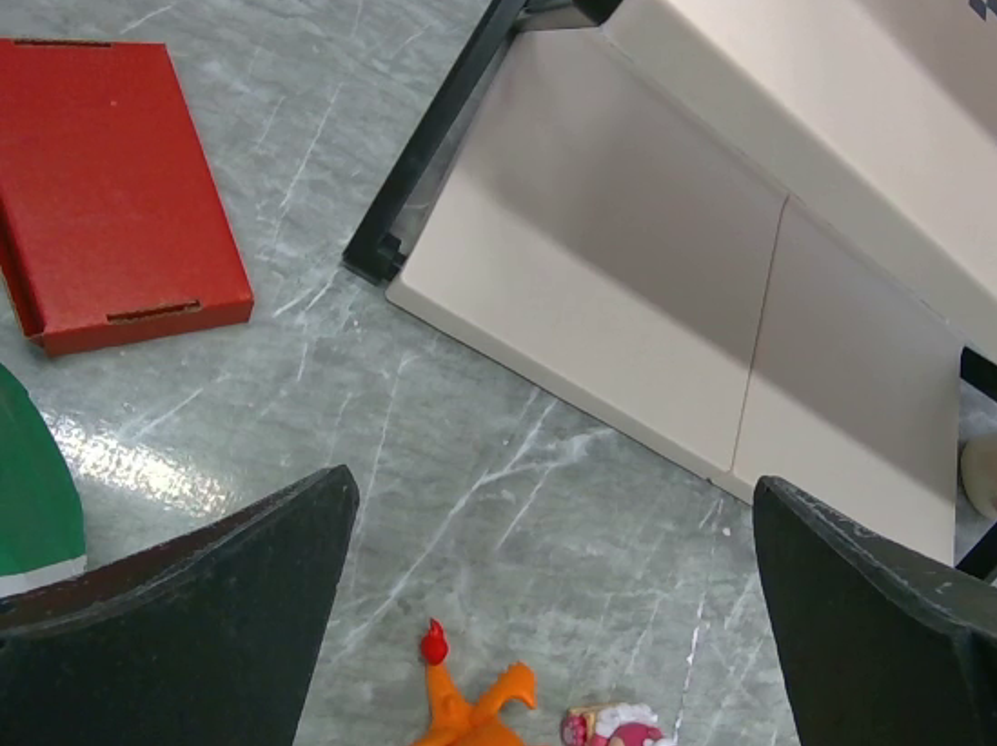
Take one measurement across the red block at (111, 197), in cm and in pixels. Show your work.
Real size ≈ 13.1 cm
Endpoints: (83, 42), (137, 340)
Size in pixels = √((137 - 83)² + (340 - 42)²) = 303 px
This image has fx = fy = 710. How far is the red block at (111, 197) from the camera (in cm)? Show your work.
Distance from the camera = focal length × real size / size in pixels = 710 × 13.1 / 303 = 30.7 cm
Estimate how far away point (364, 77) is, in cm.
40.3
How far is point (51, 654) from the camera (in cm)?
6.5
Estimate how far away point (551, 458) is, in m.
0.407
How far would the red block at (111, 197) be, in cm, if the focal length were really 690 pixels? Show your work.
Distance from the camera = focal length × real size / size in pixels = 690 × 13.1 / 303 = 29.8 cm
